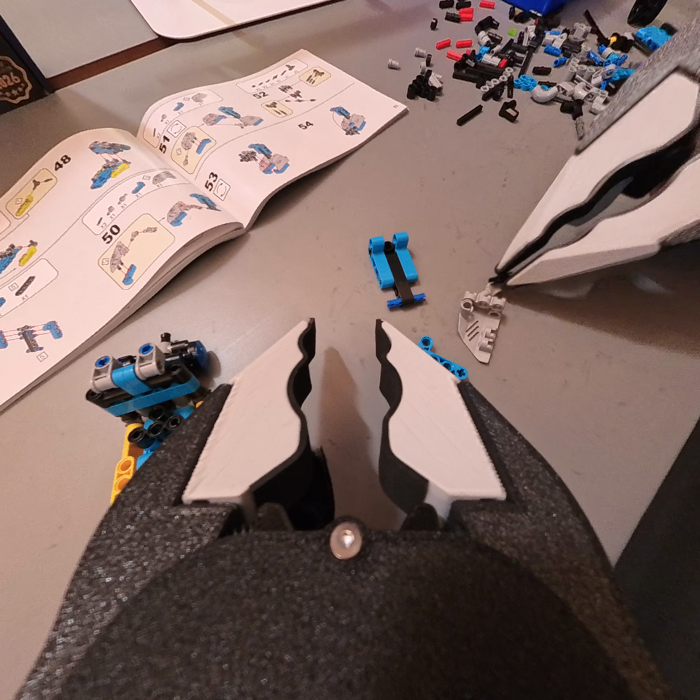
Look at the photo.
Measured from the camera, pixel (418, 197) is 21.9 centimetres away.
The z-distance from the camera to pixel (194, 443) is 7.3 centimetres.
In the comparison between pixel (448, 431) and pixel (194, 230), the closer to the camera is pixel (448, 431).
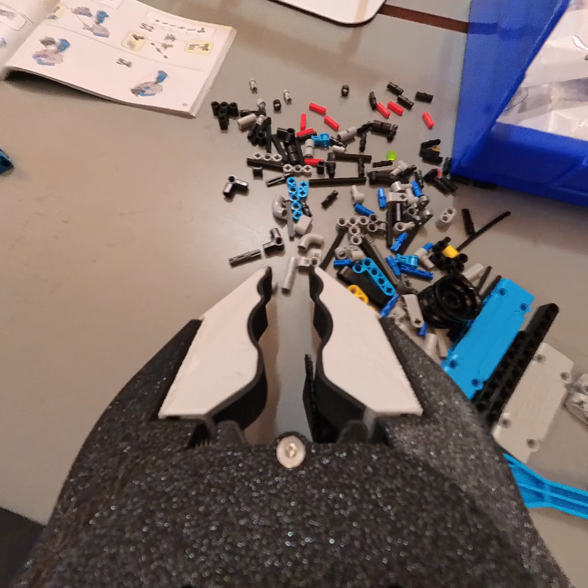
Measured from the camera, pixel (93, 393) is 14.9 centimetres away.
The z-distance from the camera to pixel (391, 20) is 26.9 centimetres.
In the comparison between pixel (346, 91) and pixel (544, 145), the closer to the camera is pixel (544, 145).
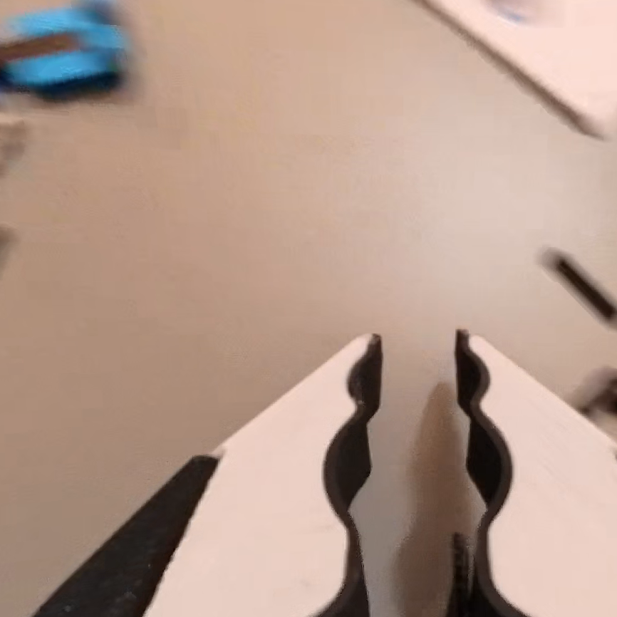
Measured from the camera, pixel (327, 262) is 18.1 centimetres away.
The z-distance from the camera to pixel (484, 167) is 18.4 centimetres.
In the comparison between pixel (392, 213) and pixel (164, 587), the closer to the camera is pixel (164, 587).
